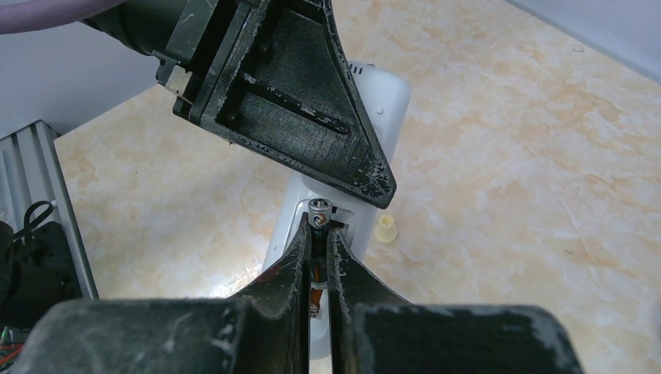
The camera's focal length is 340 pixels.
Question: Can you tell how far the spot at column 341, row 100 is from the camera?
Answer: 14.0 cm

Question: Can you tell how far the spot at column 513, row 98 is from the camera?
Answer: 43.8 cm

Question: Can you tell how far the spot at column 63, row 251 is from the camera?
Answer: 40.3 cm

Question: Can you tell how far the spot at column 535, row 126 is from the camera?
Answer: 41.3 cm

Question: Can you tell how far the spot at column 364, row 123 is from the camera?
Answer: 14.0 cm

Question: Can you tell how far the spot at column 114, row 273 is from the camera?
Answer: 39.1 cm

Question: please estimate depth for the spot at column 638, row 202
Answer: 35.3 cm

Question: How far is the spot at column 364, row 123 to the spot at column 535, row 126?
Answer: 36.7 cm

